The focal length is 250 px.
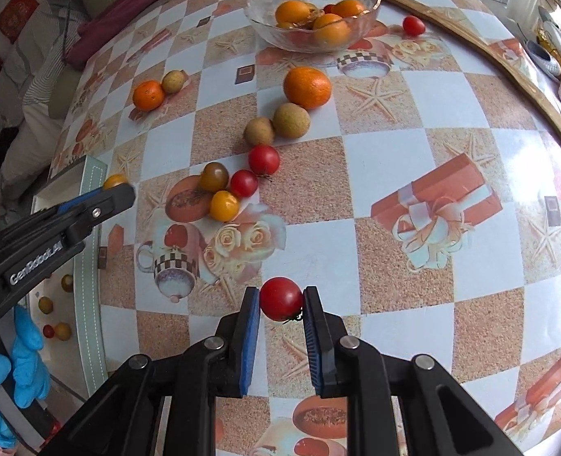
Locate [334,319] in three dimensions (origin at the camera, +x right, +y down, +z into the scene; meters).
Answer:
(0.021, 0.035, 0.091)

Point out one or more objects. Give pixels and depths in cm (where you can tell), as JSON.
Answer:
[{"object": "red cherry tomato", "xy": [281, 298], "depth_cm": 10.8}, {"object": "orange", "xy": [306, 87], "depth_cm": 15.9}, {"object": "wooden stick", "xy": [490, 59]}, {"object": "glass bowl", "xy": [361, 25]}, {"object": "lone red tomato", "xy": [413, 25]}]

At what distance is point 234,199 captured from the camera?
6.95 inches

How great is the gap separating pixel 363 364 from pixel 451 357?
0.397ft

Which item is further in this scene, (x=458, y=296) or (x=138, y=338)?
(x=138, y=338)

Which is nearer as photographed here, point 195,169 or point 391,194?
point 391,194

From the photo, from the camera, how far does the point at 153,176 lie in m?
0.221

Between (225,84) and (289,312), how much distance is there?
0.221 metres

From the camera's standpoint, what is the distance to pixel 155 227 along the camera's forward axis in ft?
0.684

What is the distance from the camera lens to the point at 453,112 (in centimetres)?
15.1

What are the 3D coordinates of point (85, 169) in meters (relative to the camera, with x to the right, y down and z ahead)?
(-0.221, -0.067, 0.216)

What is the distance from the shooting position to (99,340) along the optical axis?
204 mm

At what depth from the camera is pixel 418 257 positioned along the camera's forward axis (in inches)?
5.72

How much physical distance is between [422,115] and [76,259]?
0.347 meters

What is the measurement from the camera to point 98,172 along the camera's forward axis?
238 millimetres

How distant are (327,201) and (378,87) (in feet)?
0.357

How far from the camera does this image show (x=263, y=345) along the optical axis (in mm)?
163

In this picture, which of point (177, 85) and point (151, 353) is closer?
point (151, 353)
